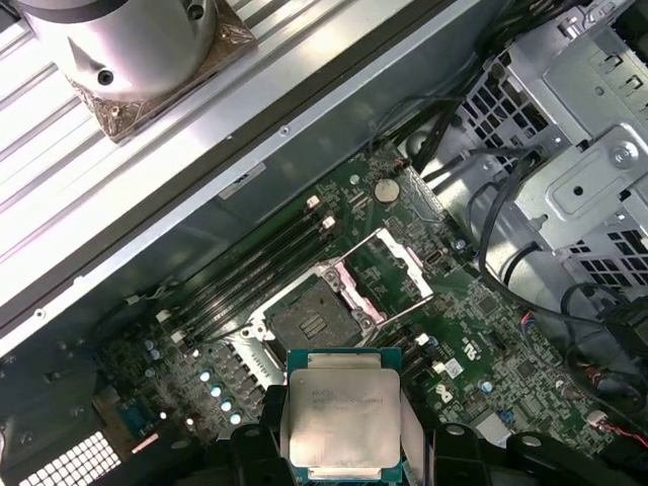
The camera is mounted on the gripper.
distance camera pixel (167,392)
Options: 32.1 centimetres | 51.2 centimetres
32.1 centimetres
Would you say pixel (222,170) lies more than 8 centimetres from where the camera is?
Options: No | Yes
Yes
What's the distance from my viewpoint to pixel (464,219)?
Options: 51.6 centimetres | 33.9 centimetres
33.9 centimetres
Distance from camera: which is greater, pixel (502,230) or pixel (182,248)?
Options: pixel (182,248) | pixel (502,230)
pixel (502,230)
What's the 3D distance pixel (182,248) to pixel (464,219)?
Options: 14.3 centimetres | 22.6 centimetres
22.6 centimetres
